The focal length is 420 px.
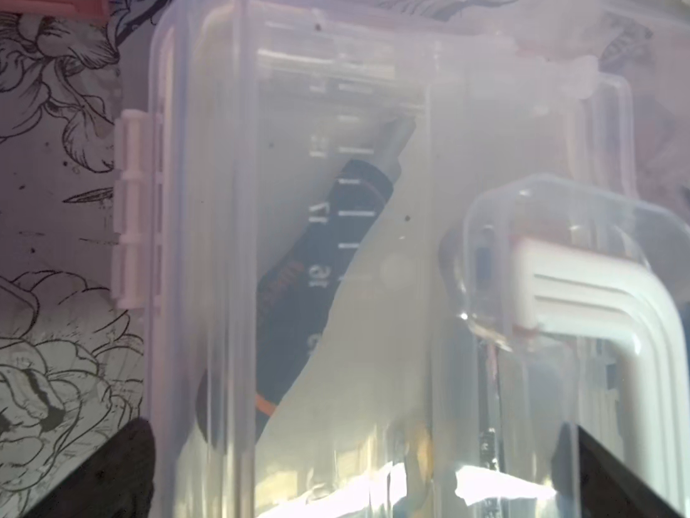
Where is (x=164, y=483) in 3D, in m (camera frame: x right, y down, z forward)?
(-0.038, 0.044, 0.097)

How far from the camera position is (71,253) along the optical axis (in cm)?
16.7

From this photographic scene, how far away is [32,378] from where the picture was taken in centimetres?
16.4

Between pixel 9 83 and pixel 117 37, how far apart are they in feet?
0.138

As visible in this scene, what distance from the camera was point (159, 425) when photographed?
0.099 metres

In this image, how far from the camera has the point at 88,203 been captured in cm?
16.8

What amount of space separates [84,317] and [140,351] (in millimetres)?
24

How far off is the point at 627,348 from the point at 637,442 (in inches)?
0.85

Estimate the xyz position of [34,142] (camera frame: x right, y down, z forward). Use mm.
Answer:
(-119, -42, 161)

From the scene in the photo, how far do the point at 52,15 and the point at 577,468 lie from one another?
0.214 meters

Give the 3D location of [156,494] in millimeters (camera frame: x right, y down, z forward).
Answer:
(-40, 46, 97)

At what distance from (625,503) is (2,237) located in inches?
7.81

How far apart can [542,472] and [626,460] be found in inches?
0.83

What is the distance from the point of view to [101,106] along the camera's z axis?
16.8cm

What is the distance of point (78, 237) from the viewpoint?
168 millimetres

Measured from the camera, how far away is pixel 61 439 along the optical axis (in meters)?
0.169

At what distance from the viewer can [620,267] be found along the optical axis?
103 millimetres

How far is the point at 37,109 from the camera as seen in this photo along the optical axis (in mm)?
161
